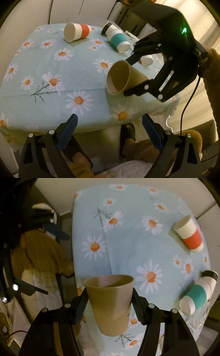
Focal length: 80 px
Euclidean distance the teal-banded cup at pixel (118, 40) to the daisy tablecloth at pixel (68, 71):
21.6cm
Euclidean distance the red-banded cup at pixel (76, 32) to the black-lidded white cup at pixel (108, 27):
17.3cm
Euclidean distance point (68, 46) to point (140, 136):
77.5cm
Euclidean distance point (76, 103) to point (81, 120):
3.5cm
Euclidean distance point (109, 94) to point (54, 48):
22.9cm
